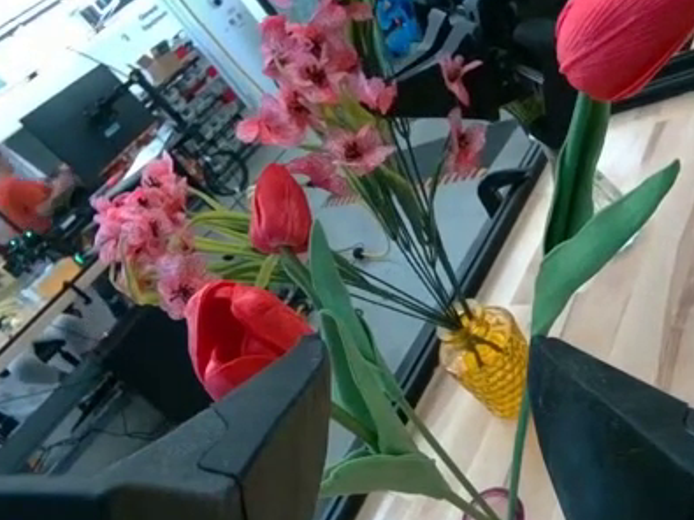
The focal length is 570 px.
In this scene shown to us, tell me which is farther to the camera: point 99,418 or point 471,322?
point 99,418

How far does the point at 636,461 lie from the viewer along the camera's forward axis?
2.65 inches

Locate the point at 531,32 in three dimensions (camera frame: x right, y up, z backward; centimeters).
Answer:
(9.1, 11.2, -27.5)

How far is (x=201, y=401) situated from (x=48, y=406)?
69.3 cm

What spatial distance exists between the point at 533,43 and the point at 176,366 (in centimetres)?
251.4

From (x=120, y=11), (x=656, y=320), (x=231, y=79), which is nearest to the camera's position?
(x=656, y=320)

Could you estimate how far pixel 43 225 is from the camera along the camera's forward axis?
317.5cm

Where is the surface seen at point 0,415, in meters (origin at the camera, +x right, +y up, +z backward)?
(-1.600, -0.721, -2.711)

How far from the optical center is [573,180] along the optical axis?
0.588 feet

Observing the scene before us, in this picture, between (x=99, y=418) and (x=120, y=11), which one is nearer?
(x=99, y=418)

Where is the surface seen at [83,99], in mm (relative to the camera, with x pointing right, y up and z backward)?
(-1326, 812, -2940)

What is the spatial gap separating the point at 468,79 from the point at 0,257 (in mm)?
3602

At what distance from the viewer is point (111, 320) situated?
2940 mm

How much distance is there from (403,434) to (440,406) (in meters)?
0.362

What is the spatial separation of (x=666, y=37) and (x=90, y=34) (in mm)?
5569

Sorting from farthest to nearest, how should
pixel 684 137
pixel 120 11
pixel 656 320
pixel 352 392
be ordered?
1. pixel 120 11
2. pixel 684 137
3. pixel 656 320
4. pixel 352 392

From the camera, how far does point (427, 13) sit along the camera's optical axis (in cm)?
30.8

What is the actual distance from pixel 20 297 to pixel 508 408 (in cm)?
299.4

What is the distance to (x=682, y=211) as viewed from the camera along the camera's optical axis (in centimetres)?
52.6

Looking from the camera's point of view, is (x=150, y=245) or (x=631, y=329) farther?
(x=631, y=329)

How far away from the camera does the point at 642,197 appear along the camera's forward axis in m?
0.162

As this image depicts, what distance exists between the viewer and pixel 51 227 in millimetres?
3189

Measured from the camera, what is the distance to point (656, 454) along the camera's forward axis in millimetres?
63
